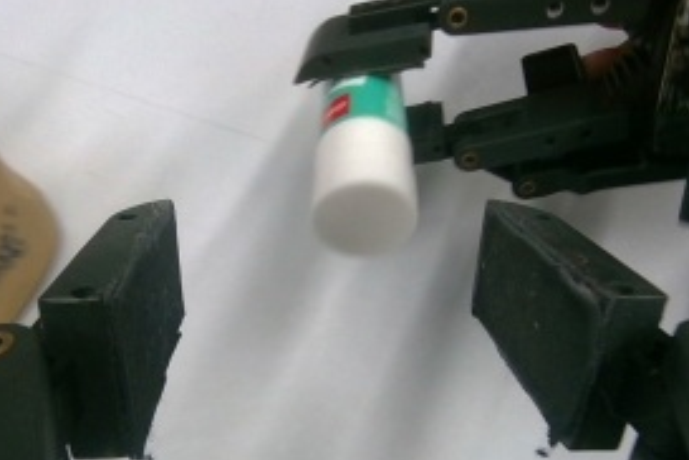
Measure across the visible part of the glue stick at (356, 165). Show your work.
Physical size ≈ 2.5 cm
Endpoints: (316, 165), (412, 165)
Size in pixels = 412 − 316 = 96 px
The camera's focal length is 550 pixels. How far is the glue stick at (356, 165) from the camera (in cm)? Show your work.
Depth = focal length × physical size ÷ size in pixels = 550 × 2.5 ÷ 96 = 14.3 cm
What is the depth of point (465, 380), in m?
0.19
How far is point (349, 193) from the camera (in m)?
0.14
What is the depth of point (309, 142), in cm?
24.2
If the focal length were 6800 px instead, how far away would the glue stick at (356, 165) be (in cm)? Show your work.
Depth = focal length × physical size ÷ size in pixels = 6800 × 2.5 ÷ 96 = 177.1 cm
